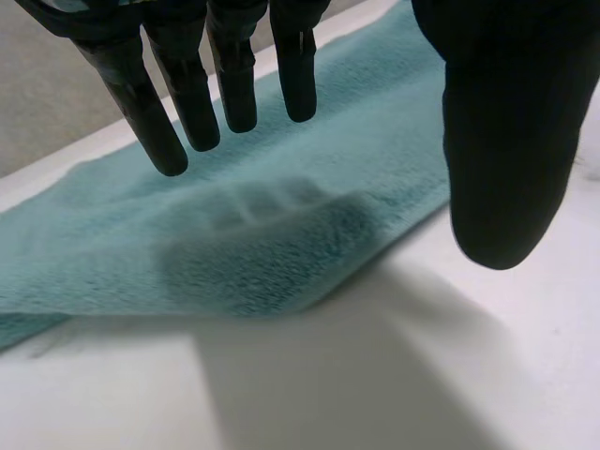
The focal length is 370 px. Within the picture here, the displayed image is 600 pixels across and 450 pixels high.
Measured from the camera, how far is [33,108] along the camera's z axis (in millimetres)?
609

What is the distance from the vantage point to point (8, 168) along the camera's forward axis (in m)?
0.630

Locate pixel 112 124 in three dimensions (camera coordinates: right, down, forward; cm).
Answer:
(-34.0, -18.8, 65.9)

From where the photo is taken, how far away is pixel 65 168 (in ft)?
1.788

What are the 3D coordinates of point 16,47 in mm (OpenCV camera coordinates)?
(-442, -281, 567)

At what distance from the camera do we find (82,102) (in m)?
0.634

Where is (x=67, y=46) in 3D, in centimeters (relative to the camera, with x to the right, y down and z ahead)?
(-37.9, -29.5, 59.2)

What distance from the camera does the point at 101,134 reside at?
0.632 metres

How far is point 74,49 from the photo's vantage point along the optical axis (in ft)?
1.961

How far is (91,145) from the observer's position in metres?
0.594

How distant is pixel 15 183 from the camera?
0.572m

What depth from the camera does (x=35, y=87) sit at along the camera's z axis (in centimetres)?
59.8
